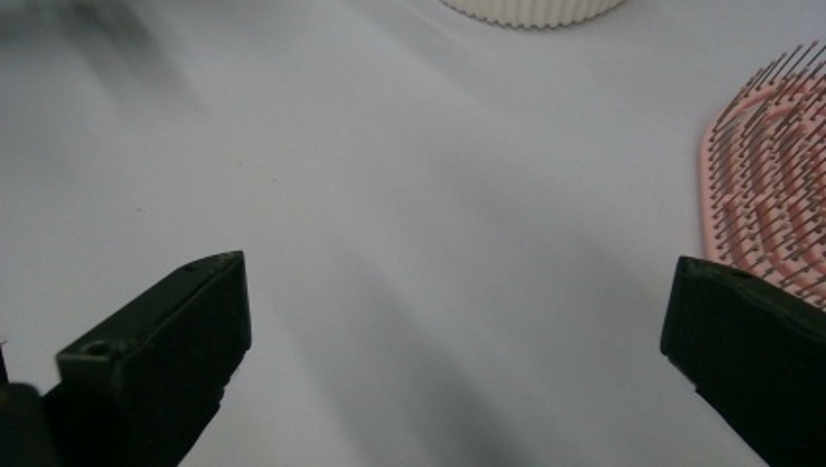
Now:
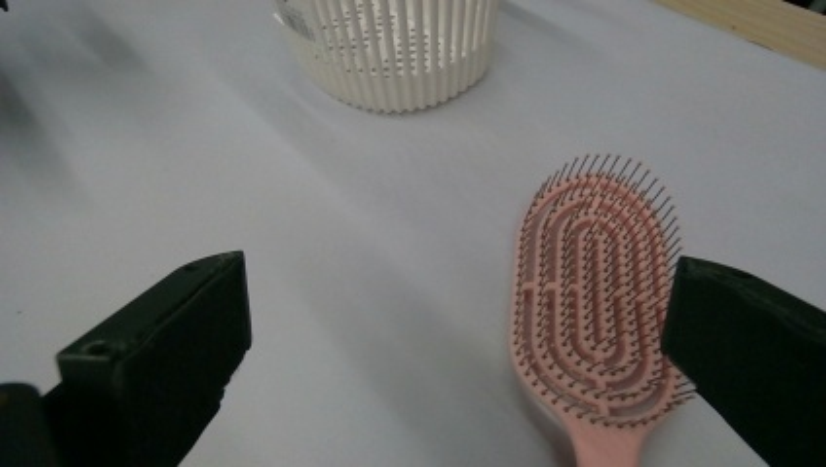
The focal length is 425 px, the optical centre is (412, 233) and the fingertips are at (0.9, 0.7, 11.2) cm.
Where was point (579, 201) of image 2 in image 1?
[789, 106]
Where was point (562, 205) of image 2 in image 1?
[765, 110]
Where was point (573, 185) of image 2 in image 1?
[780, 89]
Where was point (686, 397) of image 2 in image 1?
out of view
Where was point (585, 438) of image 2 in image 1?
out of view
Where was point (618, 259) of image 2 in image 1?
out of view
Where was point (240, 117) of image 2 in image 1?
[361, 34]
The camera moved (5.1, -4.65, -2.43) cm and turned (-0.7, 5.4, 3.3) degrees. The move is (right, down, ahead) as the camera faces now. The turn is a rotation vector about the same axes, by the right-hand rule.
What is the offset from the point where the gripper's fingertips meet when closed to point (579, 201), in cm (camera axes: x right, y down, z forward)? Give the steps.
Same point in image 1: (789, 106)
Lens distortion: small
Without the rotation = (789, 106) rotated by (0.7, -5.4, -3.3) degrees = (717, 91)
Parallax in x = 717 − 579 = 138 px
Pixels from centre = 717 − 412 = 305 px
Depth = (focal length × move right − pixels from centre × move ahead) / parallax = (425 × 5.1 − 305 × (-2.43)) / 138 = (2167.5 − (-741.15)) / 138 = 2908.65 / 138 = 21.1 cm
Right of the camera = (x − centre x) × depth / focal length = (579 − 412) × 21.1 / 425 = 8.3 cm
Down from the camera = (y − centre y) × depth / focal length = (201 − 233) × 21.1 / 425 = -1.6 cm
From the fingertips = (right, down, depth) − fingertips = (8.3, -1.6, 21.1) − (0.9, 0.7, 11.2) = (7.4, -2.3, 9.9) cm
Between the fingers? no
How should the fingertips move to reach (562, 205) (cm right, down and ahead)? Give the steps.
Same point in image 1: (765, 110)
Lens distortion: small
Without the rotation = (765, 110) rotated by (0.7, -5.4, -3.3) degrees = (696, 95)
Parallax in x = 696 − 562 = 134 px
Pixels from centre = 696 − 412 = 284 px
Depth = (focal length × move right − pixels from centre × move ahead) / parallax = (425 × 5.1 − 284 × (-2.43)) / 134 = (2167.5 − (-690.12)) / 134 = 2857.62 / 134 = 21.3 cm
Right of the camera = (x − centre x) × depth / focal length = (562 − 412) × 21.3 / 425 = 7.5 cm
Down from the camera = (y − centre y) × depth / focal length = (205 − 233) × 21.3 / 425 = -1.4 cm
From the fingertips = (right, down, depth) − fingertips = (7.5, -1.4, 21.3) − (0.9, 0.7, 11.2) = (6.6, -2.1, 10.1) cm
Between the fingers? no
